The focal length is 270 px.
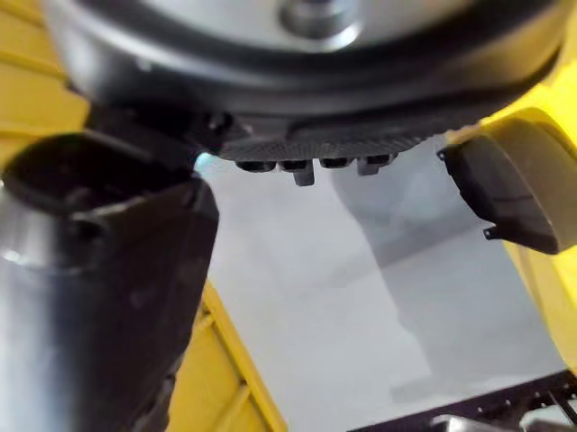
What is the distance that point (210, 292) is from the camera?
2.791 ft

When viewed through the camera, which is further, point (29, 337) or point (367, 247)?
point (367, 247)

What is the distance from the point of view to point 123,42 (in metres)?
0.040

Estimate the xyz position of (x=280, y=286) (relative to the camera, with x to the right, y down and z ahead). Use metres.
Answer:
(-0.045, 0.195, 0.815)

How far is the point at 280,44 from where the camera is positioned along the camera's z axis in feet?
0.147

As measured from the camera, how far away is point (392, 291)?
78.2 centimetres

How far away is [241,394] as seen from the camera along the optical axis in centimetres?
74.2

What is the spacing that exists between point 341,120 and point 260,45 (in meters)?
0.020

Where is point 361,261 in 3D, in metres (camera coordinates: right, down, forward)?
(0.187, 0.115, 0.782)

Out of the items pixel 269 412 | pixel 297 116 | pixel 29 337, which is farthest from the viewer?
pixel 269 412

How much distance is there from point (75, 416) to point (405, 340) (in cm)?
89.0

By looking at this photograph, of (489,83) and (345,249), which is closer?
(489,83)

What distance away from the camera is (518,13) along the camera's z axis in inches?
1.61

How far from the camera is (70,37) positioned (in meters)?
0.038

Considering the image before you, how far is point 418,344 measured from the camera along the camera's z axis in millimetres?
790

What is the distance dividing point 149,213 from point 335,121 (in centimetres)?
3.9

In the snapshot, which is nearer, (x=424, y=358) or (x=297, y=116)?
(x=297, y=116)

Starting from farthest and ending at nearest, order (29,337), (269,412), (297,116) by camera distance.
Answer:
(269,412), (297,116), (29,337)

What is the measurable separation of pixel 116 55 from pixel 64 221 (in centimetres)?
2.8

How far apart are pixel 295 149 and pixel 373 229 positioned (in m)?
0.735

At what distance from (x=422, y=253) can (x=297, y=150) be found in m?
0.784

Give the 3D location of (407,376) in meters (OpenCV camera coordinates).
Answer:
(0.324, 0.454, 0.802)

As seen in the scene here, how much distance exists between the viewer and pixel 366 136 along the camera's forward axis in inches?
2.45
